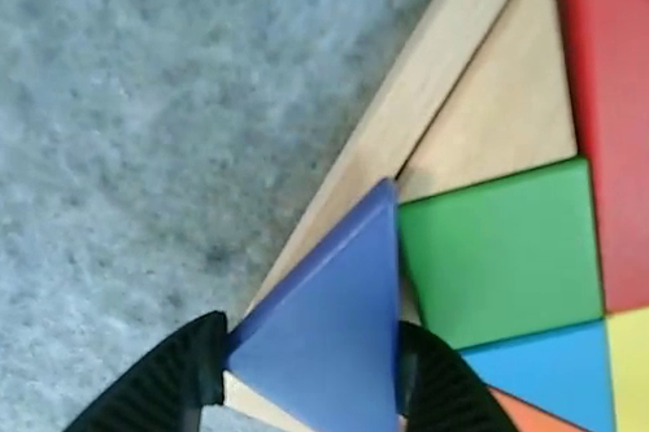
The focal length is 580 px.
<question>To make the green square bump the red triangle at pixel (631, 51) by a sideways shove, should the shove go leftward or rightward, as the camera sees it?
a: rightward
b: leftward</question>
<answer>a</answer>
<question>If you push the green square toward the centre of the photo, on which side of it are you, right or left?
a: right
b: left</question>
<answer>a</answer>
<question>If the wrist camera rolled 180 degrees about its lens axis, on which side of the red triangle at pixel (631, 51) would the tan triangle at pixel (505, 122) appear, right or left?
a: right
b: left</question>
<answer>a</answer>
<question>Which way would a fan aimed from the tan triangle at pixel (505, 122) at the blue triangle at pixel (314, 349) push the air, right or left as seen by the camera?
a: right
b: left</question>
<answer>b</answer>
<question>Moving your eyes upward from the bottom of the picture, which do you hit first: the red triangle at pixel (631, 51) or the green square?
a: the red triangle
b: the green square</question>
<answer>b</answer>
